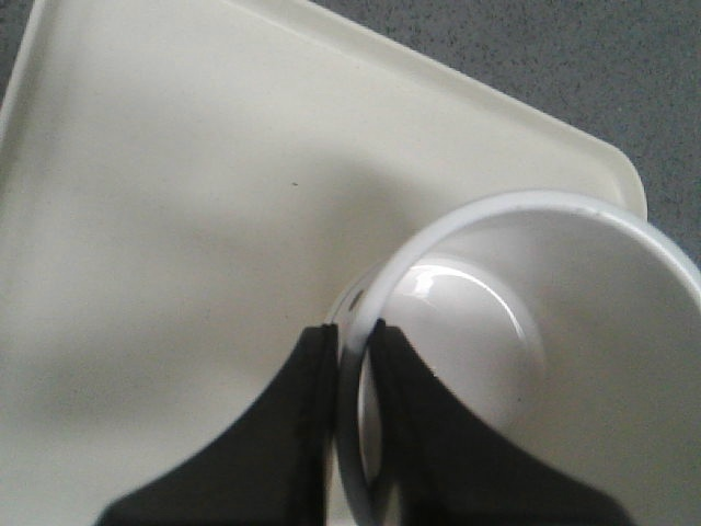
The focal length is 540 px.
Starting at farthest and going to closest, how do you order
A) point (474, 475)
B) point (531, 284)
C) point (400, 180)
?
point (400, 180) > point (531, 284) > point (474, 475)

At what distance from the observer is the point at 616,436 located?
157 millimetres

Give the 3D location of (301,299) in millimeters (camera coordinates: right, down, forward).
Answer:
(-19, 24, 207)

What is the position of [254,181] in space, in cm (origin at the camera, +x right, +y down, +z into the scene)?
(-3.7, -2.2, 20.4)

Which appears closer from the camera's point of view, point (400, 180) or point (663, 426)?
point (663, 426)

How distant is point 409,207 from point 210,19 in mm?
109

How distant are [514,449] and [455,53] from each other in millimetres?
227

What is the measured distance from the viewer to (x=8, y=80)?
16.9 centimetres

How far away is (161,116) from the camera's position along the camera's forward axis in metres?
0.190

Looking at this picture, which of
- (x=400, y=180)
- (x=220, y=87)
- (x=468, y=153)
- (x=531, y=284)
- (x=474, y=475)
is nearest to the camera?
(x=474, y=475)

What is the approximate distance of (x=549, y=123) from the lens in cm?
27.3

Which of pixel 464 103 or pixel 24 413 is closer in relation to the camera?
pixel 24 413

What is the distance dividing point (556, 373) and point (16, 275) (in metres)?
0.173

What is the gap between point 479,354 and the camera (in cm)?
18.6

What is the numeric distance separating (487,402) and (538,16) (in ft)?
0.715

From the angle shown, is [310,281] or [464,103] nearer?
[310,281]

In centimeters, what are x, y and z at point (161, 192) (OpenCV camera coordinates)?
(-6.6, -1.6, 18.7)

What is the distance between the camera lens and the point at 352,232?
22.1 cm

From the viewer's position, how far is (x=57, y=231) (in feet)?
0.557

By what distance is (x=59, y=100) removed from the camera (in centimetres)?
17.4

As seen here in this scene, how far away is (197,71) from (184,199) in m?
0.048

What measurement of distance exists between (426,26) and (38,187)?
18.0cm

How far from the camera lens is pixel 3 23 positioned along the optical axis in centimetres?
17.0
